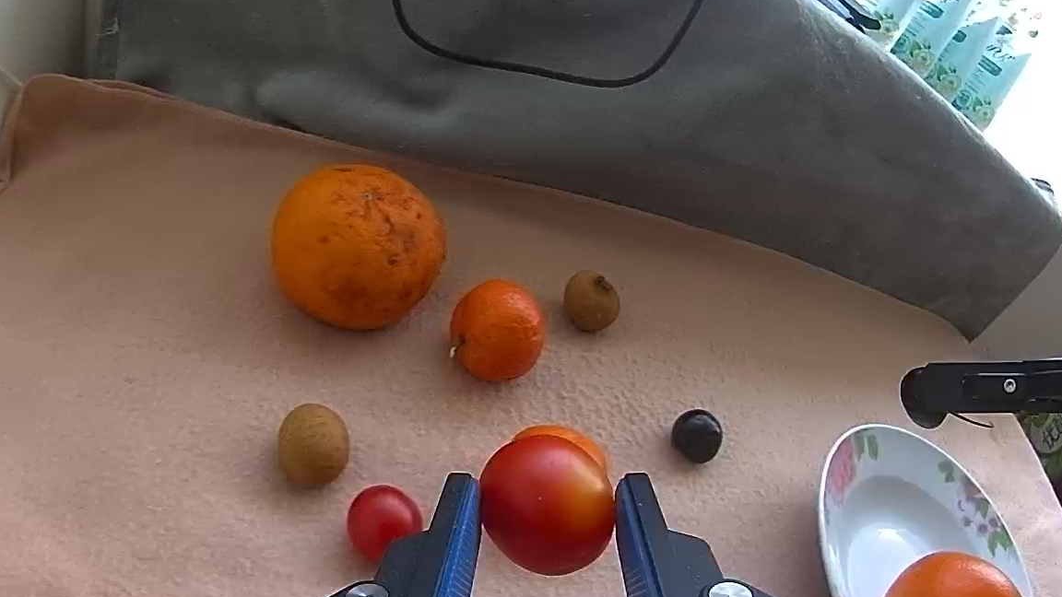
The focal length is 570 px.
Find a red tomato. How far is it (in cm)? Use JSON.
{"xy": [548, 504], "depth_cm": 11.5}
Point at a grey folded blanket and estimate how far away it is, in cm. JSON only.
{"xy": [560, 8], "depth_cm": 25.8}
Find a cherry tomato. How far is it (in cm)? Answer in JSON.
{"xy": [383, 518], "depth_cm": 16.1}
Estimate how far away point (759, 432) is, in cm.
27.9
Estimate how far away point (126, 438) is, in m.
0.153
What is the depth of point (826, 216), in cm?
37.3
